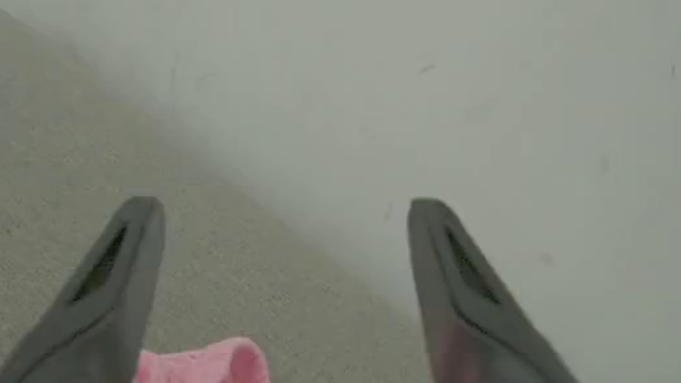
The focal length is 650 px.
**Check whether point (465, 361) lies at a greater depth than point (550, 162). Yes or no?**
No.

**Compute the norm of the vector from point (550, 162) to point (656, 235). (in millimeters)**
About 81 millimeters, straight-line.

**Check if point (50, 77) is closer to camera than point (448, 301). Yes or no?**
No.

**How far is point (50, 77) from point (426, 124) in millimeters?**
Best guess: 321 millimeters.

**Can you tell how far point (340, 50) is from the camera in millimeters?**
About 514 millimeters.

